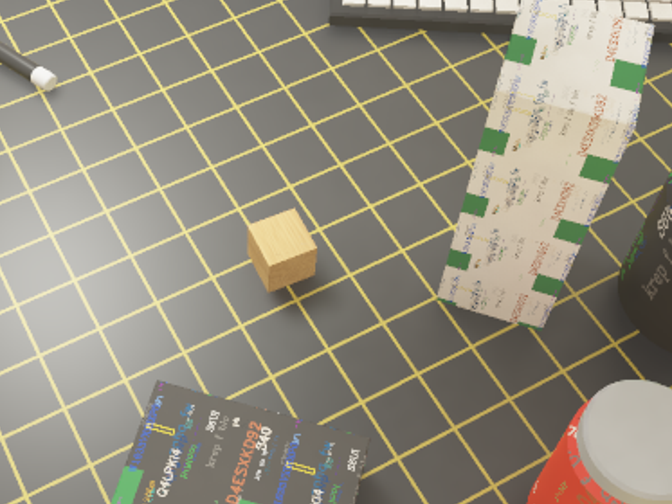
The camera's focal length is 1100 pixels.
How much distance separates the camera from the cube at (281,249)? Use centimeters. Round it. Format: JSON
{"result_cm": 67}
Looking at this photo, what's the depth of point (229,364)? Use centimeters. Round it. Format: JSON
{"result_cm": 67}
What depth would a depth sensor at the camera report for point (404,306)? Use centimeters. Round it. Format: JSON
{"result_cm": 70}
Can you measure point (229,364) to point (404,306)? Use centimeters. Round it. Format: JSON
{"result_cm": 12}
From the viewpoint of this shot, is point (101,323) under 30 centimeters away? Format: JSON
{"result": false}
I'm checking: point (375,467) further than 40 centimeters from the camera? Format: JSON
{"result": true}
